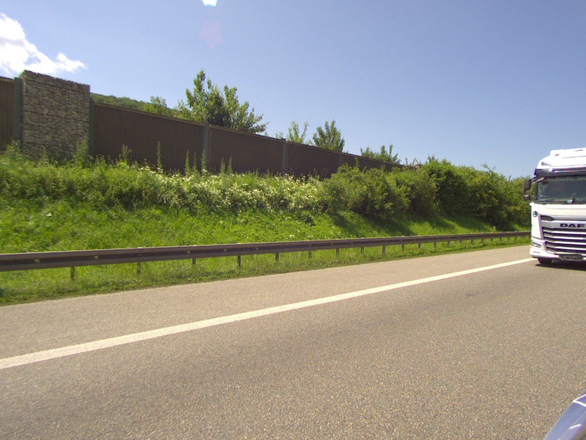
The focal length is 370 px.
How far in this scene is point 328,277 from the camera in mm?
9086

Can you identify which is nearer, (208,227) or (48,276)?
(48,276)

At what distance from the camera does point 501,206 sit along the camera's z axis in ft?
100

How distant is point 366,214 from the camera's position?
67.3 feet

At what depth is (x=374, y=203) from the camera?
2021 cm

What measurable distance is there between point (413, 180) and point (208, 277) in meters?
18.4

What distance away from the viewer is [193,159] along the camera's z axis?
1619cm

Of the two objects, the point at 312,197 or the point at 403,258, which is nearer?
the point at 403,258

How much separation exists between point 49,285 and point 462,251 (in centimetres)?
1577

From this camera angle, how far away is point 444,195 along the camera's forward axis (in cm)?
2687

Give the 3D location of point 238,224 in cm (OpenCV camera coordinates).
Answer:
(-207, 15, 1416)

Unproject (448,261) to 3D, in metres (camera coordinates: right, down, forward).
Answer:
(5.30, 1.36, 12.88)

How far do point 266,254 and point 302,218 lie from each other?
6.13 metres

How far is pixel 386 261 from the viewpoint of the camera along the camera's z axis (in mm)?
12597

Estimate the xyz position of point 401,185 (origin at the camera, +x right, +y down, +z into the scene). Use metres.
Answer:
(6.75, -2.08, 23.43)

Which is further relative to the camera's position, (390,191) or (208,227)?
(390,191)

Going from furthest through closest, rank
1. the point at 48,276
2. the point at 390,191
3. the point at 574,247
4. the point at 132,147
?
the point at 390,191, the point at 132,147, the point at 574,247, the point at 48,276

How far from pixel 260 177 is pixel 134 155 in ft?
17.7

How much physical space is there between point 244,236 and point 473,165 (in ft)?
80.9

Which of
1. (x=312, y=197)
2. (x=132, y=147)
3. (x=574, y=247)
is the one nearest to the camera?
(x=574, y=247)

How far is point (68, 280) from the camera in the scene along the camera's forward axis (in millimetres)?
7316

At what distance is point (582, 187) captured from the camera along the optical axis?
13.4 meters

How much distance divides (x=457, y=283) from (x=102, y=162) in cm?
1171
